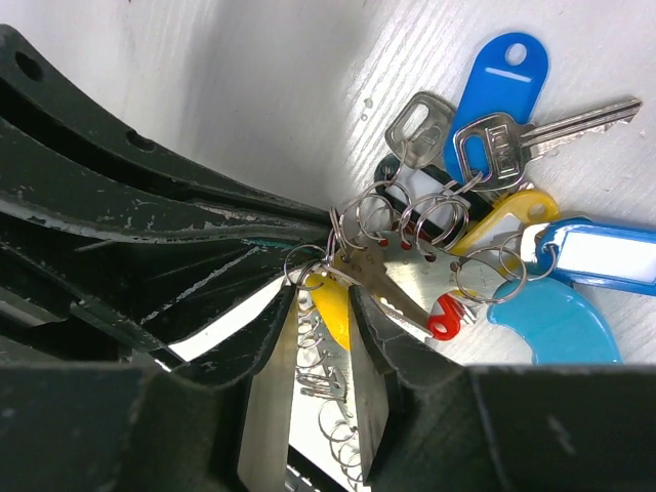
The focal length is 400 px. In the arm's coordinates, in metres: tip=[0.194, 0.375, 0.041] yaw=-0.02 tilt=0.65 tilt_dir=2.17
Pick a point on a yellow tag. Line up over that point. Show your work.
Yellow tag: at (331, 296)
Going straight down, the gripper lands at: (326, 288)
Error right in the image ≈ 0.001 m
Error up in the image ≈ -0.004 m
Image right, in the arm's axes = (cos(yaw), sin(yaw)) = (cos(-0.02), sin(-0.02)) = (1.000, -0.020)
Image up, in the arm's axes = (-sin(yaw), cos(yaw)) = (0.020, 1.000)
Move = error right * image right + error up * image up = 0.001 * (1.000, -0.020) + (-0.004) * (0.020, 1.000) = (0.001, -0.004) m
Target = tip + move = (0.194, 0.375) + (0.001, -0.004) = (0.195, 0.371) m
Length of the move = sqrt(0.001^2 + (-0.004)^2) = 0.004 m
Lined up already (within 0.02 m)? 0.004 < 0.02, so yes
